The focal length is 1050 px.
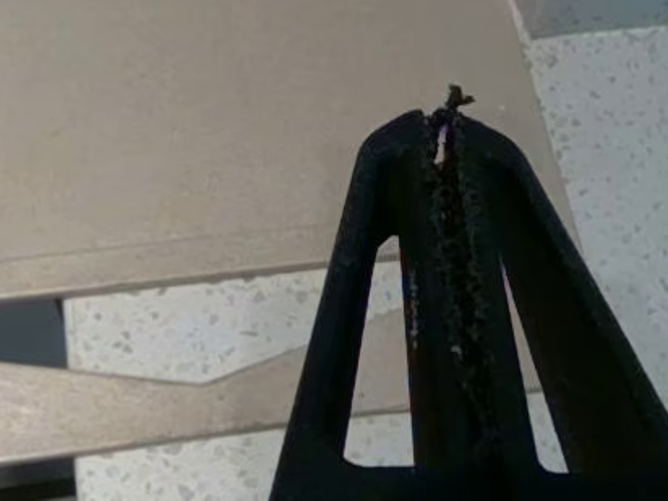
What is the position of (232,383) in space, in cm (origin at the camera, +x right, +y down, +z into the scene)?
(-3.0, 3.8, 30.3)

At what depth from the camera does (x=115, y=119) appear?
13.05 inches

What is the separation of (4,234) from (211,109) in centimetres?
7.6

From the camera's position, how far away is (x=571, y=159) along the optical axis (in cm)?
35.6

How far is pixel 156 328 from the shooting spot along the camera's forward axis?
0.309m

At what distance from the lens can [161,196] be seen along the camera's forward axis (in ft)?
1.060

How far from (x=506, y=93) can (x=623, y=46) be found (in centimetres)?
5.8

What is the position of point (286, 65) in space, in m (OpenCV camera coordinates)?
(-0.017, -0.062, 0.349)

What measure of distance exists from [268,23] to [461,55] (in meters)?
0.068

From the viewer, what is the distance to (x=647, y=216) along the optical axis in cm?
35.0

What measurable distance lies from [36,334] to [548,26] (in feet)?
0.675

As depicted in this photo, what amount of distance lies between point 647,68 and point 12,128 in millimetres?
224

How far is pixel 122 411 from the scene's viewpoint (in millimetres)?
295

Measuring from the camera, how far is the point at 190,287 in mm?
315

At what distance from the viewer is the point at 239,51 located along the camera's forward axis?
348 millimetres

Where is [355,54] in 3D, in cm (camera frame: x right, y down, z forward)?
(0.7, -6.7, 35.4)

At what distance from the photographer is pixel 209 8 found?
0.353 metres

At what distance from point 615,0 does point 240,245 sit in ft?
0.531
